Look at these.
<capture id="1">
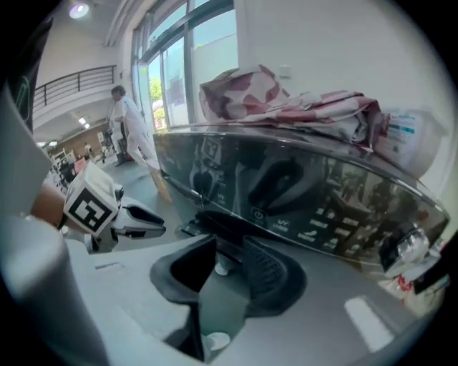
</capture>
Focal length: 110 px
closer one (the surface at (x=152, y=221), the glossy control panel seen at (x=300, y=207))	the glossy control panel seen at (x=300, y=207)
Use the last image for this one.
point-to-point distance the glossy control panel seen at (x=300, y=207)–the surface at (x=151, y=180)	212 centimeters
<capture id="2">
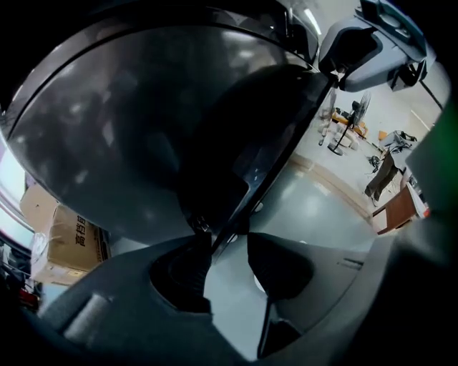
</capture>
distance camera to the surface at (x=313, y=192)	83 centimeters
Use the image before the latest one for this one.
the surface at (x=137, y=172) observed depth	194 centimeters
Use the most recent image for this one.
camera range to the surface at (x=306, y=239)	56 centimeters
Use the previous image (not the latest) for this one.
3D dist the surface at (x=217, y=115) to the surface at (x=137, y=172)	263 centimeters
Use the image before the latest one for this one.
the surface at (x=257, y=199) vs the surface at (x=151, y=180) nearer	the surface at (x=257, y=199)
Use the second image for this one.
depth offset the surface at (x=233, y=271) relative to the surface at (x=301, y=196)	-30 centimeters
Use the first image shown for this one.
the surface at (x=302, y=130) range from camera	14 centimeters
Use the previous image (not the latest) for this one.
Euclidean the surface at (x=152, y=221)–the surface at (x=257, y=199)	25 centimeters
